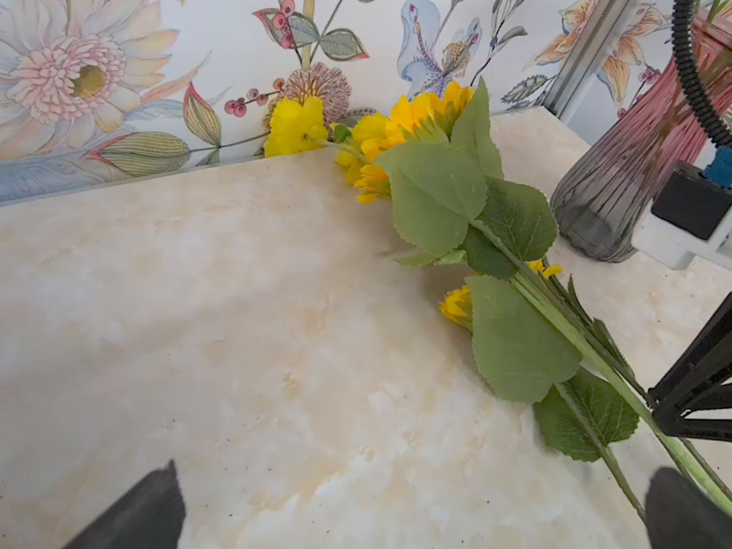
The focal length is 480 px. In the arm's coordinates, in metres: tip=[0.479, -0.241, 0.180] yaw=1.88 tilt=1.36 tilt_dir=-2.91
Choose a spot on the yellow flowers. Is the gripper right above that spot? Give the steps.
Yellow flowers: pixel (405, 123)
Going straight down, the gripper lands: below the image
Gap right in the image ≈ 0.014 m
Gap up in the image ≈ 0.258 m
Image right, in the arm's axes = (cos(yaw), sin(yaw)) = (cos(1.88), sin(1.88)) = (-0.304, 0.953)
Image up, in the arm's axes = (-sin(yaw), cos(yaw)) = (-0.953, -0.304)
Move = gap right * image right + gap up * image up = 0.014 * (-0.304, 0.953) + 0.258 * (-0.953, -0.304) = (-0.250, -0.065) m
Goal = tip + move = (0.479, -0.241) + (-0.250, -0.065) = (0.229, -0.306) m
Length of the move = sqrt((-0.250)^2 + (-0.065)^2) = 0.258 m
Lined up (within 0.02 m)? 0.258 >= 0.02, so no
